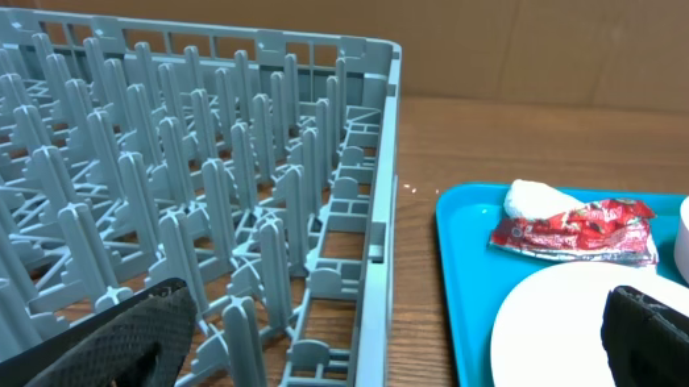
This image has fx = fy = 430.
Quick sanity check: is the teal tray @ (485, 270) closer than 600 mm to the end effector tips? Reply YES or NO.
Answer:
YES
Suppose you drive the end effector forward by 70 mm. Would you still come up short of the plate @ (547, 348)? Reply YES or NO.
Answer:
YES
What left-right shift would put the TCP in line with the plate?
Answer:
Right: 89 mm
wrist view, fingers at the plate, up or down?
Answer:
Down
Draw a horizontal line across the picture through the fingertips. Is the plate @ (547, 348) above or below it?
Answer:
Below
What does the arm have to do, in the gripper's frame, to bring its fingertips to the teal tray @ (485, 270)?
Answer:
Right: 66 mm, down: 155 mm and forward: 185 mm
